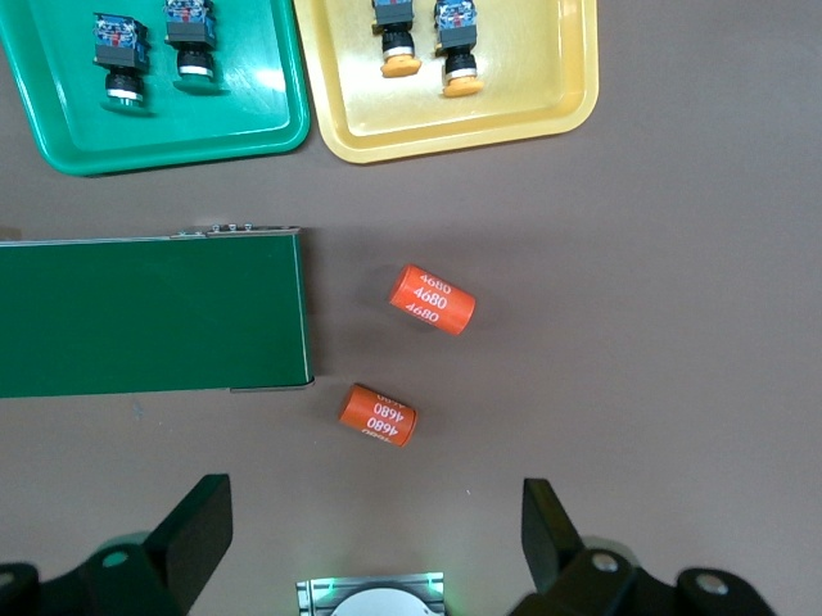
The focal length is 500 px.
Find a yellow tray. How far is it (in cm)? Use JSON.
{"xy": [534, 51], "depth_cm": 47.5}
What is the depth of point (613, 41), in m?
0.477
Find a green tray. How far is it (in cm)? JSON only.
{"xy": [258, 116], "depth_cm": 48.0}
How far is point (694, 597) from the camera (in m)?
0.093
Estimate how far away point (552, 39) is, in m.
0.472
